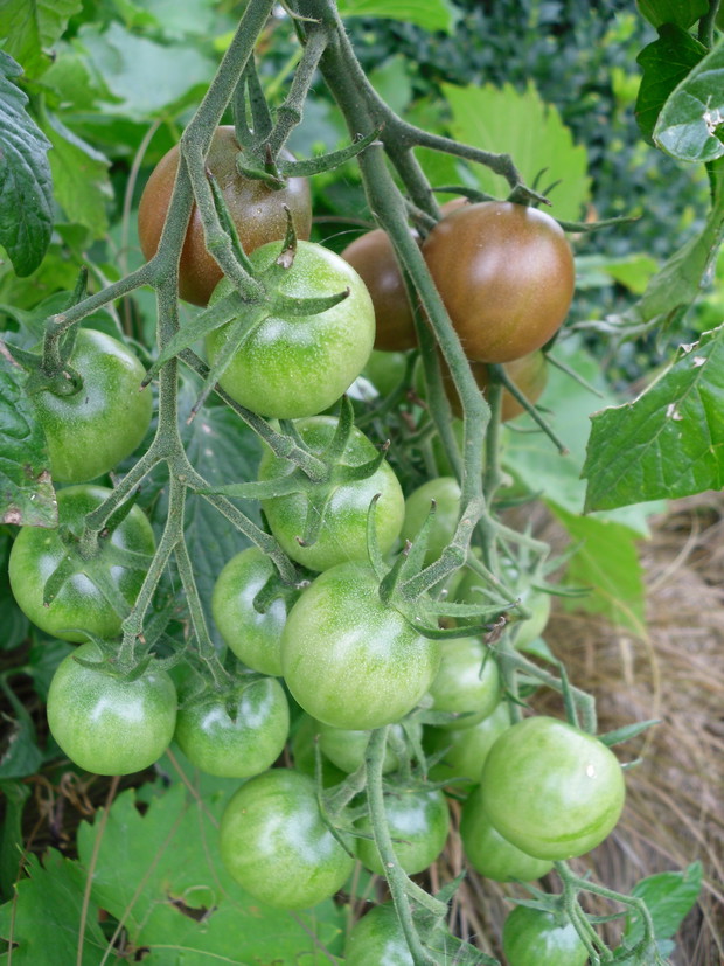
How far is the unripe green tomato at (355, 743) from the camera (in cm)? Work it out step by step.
Edge pixels: (320, 749), (411, 749)
Physical size ~ 2.7 cm
Apparent size = 411 - 320 = 91 px
Focal length ~ 1000 px
Depth = focal length * physical size / apparent size = 1000 * 2.7 / 91 = 29.7 cm
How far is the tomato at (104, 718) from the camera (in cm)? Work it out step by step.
Edge pixels: (95, 644), (95, 774)
Physical size ~ 3.9 cm
Apparent size = 774 - 644 = 130 px
Depth = focal length * physical size / apparent size = 1000 * 3.9 / 130 = 30.0 cm
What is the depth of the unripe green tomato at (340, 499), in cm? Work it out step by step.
Edge pixels: (320, 416), (320, 573)
Physical size ~ 3.9 cm
Apparent size = 573 - 416 = 157 px
Depth = focal length * physical size / apparent size = 1000 * 3.9 / 157 = 24.8 cm
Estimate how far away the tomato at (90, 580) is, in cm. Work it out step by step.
Edge pixels: (81, 485), (81, 643)
Physical size ~ 4.5 cm
Apparent size = 643 - 485 = 158 px
Depth = focal length * physical size / apparent size = 1000 * 4.5 / 158 = 28.5 cm
